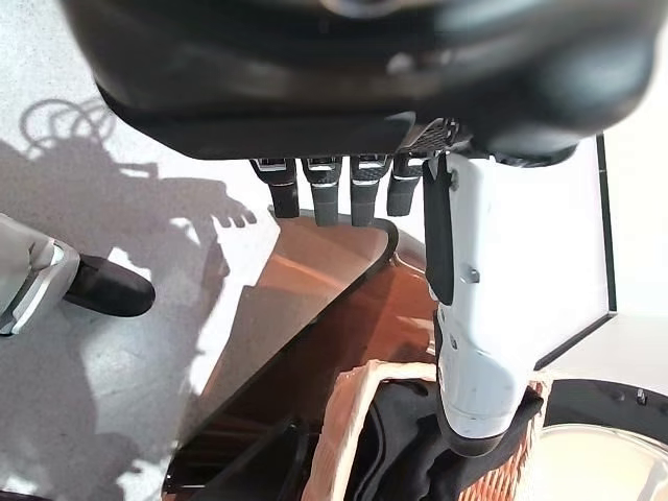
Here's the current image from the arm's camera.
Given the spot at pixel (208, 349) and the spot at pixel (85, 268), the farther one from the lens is the spot at pixel (208, 349).
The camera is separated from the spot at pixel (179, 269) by 42.6 cm.
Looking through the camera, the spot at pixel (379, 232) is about 26.6 cm away.
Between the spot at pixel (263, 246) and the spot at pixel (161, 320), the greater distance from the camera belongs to the spot at pixel (263, 246).
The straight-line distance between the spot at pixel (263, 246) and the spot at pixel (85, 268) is 20.8 cm.
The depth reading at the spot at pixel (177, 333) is 42.5 cm.
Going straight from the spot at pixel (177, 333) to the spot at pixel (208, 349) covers 4.5 cm.
